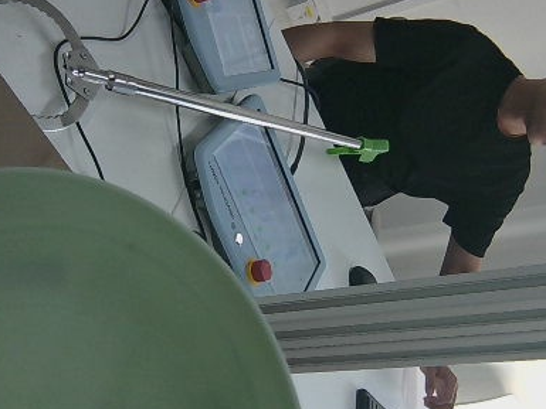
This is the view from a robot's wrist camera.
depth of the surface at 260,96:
95.0 cm.
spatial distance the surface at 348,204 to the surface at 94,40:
71.0 cm.
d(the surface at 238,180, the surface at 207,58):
16.0 cm.
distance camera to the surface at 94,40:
69.2 cm.
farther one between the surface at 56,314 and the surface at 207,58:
The surface at 207,58.
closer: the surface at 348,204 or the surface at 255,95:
The surface at 255,95.
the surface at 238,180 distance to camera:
85.8 cm.
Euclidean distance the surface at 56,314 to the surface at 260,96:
76.4 cm.
